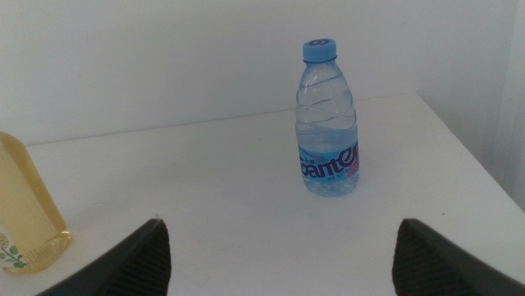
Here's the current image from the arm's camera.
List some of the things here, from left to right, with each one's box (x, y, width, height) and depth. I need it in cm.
1. yellow liquid bottle: [0, 132, 71, 141]; 38.3 cm
2. clear plastic water bottle: [295, 39, 64, 158]; 37.2 cm

